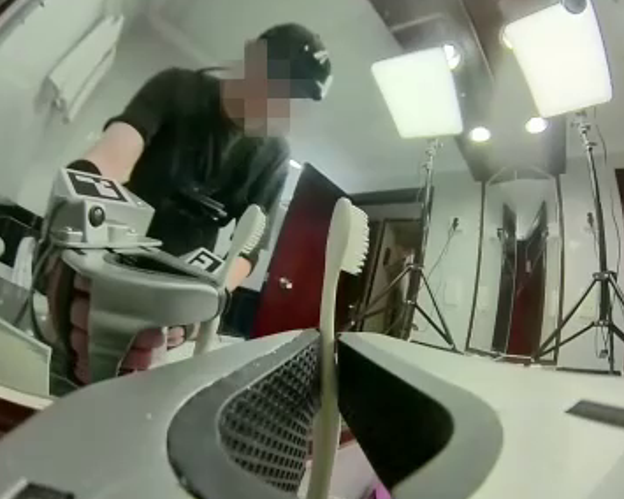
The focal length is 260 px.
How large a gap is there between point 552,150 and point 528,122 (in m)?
0.27

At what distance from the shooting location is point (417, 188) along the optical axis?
196.9cm

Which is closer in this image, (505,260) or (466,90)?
(466,90)

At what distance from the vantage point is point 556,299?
115.4 centimetres

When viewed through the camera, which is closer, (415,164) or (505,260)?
(505,260)

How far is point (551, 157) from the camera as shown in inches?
42.15

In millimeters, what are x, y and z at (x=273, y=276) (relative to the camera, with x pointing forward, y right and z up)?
(1736, -250, -179)

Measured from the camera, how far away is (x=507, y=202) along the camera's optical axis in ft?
4.71

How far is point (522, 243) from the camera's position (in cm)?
134.3

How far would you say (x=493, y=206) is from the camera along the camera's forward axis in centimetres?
148.2

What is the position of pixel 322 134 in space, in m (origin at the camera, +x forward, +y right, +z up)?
(1.836, 0.073, 0.851)

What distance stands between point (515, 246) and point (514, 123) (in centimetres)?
73.0

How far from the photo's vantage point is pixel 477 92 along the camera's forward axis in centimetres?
91.3

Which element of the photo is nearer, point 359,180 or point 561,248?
point 561,248

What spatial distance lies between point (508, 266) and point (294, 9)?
6.034 feet

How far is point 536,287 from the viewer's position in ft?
4.08

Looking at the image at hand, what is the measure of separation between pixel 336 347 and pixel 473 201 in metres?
1.84

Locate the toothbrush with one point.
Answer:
(331, 311)
